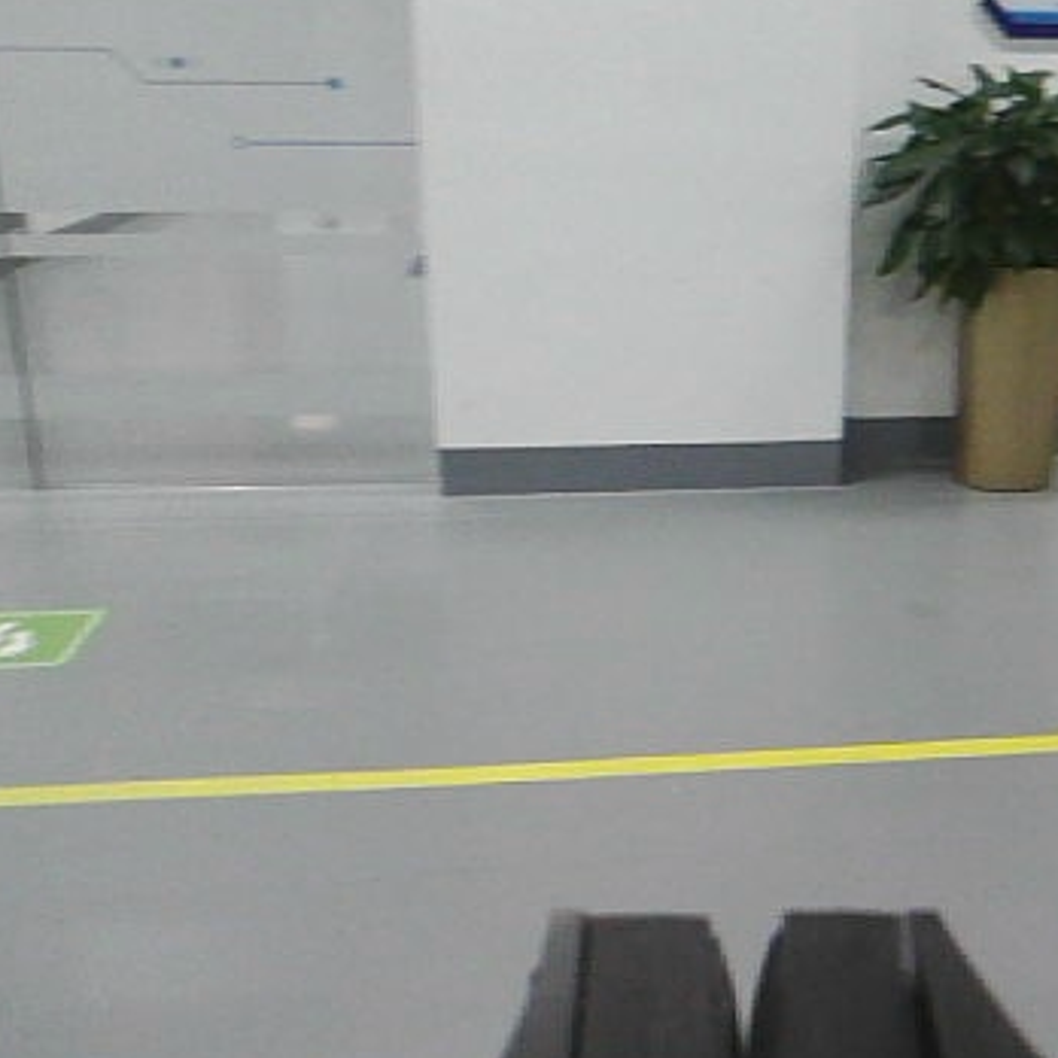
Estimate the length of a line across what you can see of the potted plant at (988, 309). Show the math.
Physical size ≈ 90.1 cm
Edge pixels: (959, 475), (1031, 71)
Size in pixels = √((1031 − 959)² + (475 − 71)²) = 410 px
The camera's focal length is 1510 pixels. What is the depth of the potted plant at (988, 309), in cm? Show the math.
Depth = focal length × physical size ÷ size in pixels = 1510 × 90.1 ÷ 410 = 331.8 cm
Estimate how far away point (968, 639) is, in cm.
264.7
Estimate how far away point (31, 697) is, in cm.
238.9
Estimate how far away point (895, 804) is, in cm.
207.7
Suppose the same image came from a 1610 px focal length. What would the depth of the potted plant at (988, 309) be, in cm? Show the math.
Depth = focal length × physical size ÷ size in pixels = 1610 × 90.1 ÷ 410 = 353.8 cm
